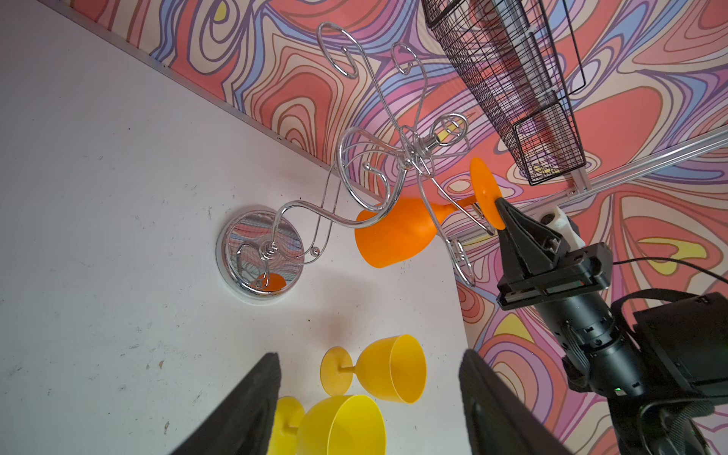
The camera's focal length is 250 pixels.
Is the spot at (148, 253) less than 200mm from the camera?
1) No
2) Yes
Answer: 1) No
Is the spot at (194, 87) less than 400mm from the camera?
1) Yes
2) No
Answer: 2) No
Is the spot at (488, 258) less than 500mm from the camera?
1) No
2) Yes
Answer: 1) No
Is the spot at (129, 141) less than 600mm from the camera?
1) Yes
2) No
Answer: 1) Yes
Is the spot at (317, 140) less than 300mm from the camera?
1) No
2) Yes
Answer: 1) No
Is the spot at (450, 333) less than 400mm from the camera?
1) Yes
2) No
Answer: 2) No
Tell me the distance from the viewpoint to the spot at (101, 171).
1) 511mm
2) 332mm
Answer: 2) 332mm
